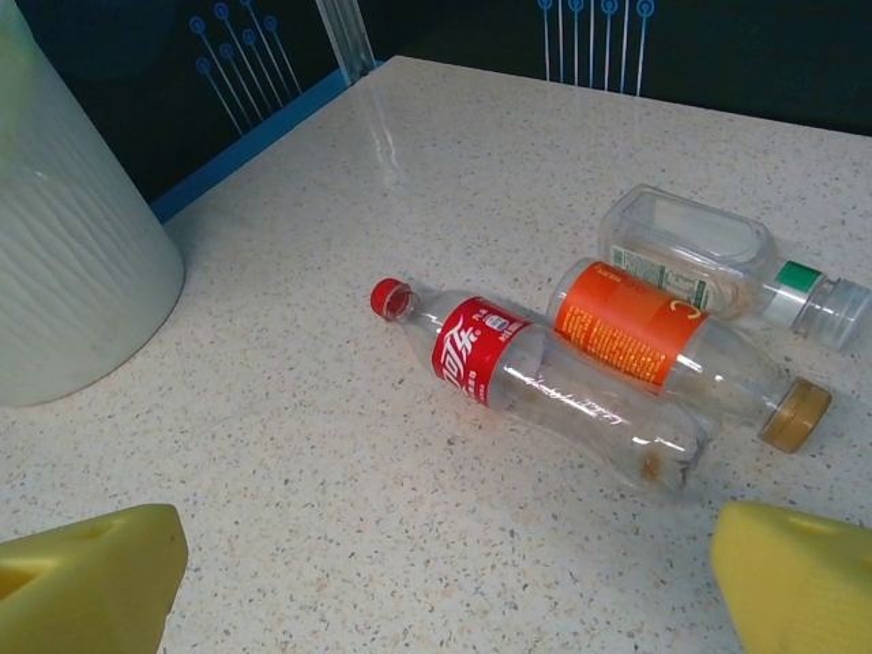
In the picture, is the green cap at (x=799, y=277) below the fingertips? No
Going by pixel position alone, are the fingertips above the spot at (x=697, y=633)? Yes
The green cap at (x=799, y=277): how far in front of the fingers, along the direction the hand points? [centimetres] 22.9 centimetres
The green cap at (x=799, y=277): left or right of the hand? Right
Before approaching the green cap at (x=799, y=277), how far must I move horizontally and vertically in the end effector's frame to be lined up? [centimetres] 21.2 centimetres right and 3.7 centimetres down
